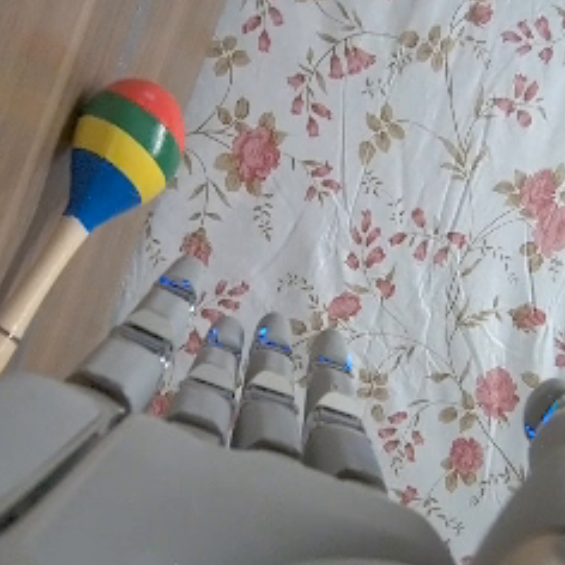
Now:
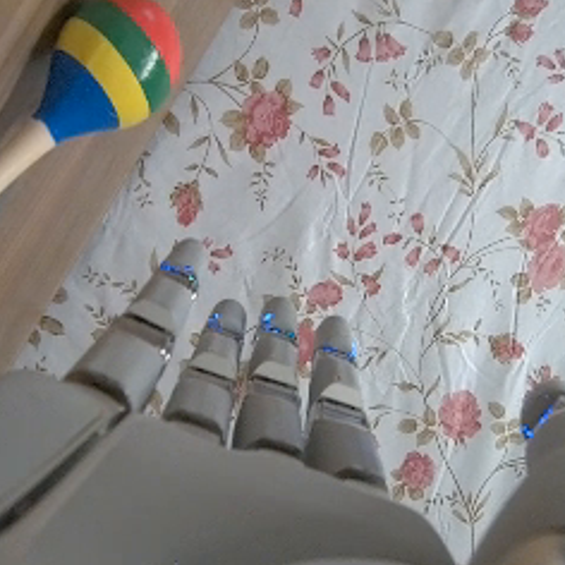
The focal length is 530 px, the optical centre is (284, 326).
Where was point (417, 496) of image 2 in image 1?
[471, 480]
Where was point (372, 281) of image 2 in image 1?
[386, 283]
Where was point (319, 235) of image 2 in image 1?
[327, 252]
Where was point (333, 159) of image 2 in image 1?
[327, 176]
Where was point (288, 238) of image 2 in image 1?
[298, 261]
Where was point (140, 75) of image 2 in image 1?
[153, 152]
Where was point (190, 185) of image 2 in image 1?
[197, 233]
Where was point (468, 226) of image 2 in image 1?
[467, 209]
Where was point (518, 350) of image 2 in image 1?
[540, 317]
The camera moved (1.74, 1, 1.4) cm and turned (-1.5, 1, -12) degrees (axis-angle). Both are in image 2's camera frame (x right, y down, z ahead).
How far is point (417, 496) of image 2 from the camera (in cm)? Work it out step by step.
In image 1: (471, 480)
Lens distortion: small, but non-square pixels can throw off triangulation
Depth ≈ 66.5 cm
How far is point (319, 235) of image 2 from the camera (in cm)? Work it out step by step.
In image 1: (327, 252)
Lens distortion: small, but non-square pixels can throw off triangulation
Depth ≈ 60.9 cm
